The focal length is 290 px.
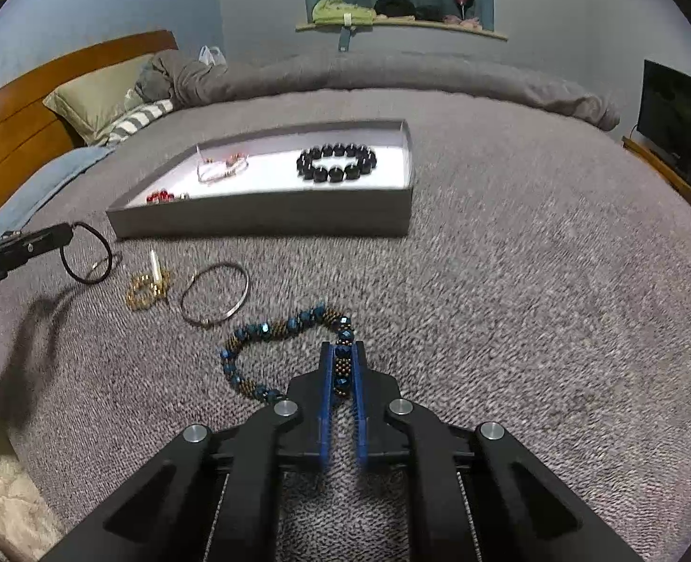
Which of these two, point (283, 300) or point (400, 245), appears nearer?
point (283, 300)

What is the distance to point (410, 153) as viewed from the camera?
8.84 inches

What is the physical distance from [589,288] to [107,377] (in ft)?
0.986

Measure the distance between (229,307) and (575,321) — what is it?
0.194m

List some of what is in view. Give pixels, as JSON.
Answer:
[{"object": "wooden headboard", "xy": [17, 113]}]

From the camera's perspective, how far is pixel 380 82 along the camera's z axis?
26.45 inches

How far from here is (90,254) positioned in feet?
0.724

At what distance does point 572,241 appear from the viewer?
0.547 ft

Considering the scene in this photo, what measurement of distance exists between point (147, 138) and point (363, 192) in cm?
83.0

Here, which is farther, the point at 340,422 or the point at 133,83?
the point at 133,83

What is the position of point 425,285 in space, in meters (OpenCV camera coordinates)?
(0.042, 0.002, 0.149)

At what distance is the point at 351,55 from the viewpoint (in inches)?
27.17

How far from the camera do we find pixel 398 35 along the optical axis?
1.563 meters

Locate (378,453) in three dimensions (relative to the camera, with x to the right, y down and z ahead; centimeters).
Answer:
(0.8, 4.3, 6.3)

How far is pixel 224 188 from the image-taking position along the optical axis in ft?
0.911

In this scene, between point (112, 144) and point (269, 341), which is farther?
point (112, 144)

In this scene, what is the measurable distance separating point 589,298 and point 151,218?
1.090ft

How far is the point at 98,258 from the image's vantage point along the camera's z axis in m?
0.213
